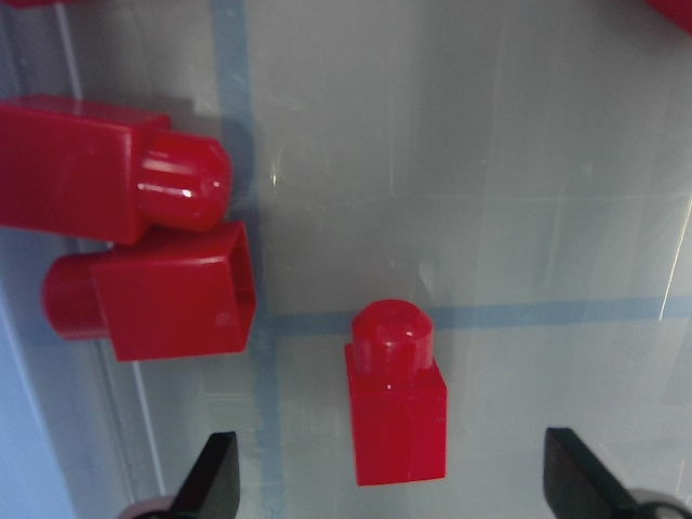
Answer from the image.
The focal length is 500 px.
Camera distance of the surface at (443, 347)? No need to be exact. In camera coordinates, the surface at (443, 347) has a depth of 20 cm.
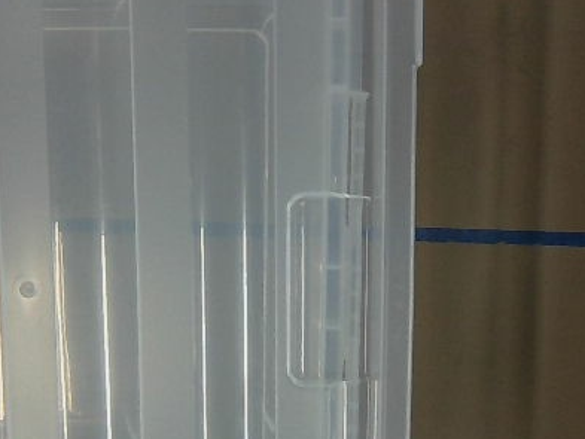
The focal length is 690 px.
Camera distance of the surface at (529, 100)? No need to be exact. In camera coordinates, the surface at (529, 100) has a depth of 48 cm.
